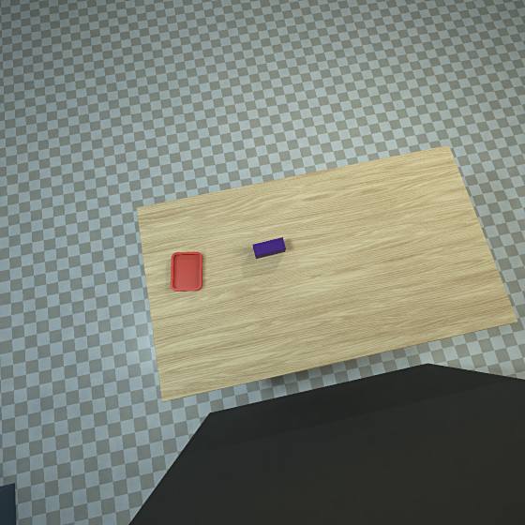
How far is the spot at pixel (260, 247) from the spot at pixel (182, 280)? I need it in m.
About 0.241 m.

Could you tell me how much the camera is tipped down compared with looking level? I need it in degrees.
About 77 degrees.

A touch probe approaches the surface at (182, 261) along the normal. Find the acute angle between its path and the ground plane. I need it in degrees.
About 90 degrees.

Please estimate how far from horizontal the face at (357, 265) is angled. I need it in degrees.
About 0 degrees.

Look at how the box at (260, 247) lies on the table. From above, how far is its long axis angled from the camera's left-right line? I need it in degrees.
About 14 degrees.

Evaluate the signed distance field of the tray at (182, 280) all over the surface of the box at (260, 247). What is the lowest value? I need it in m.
About 0.149 m.

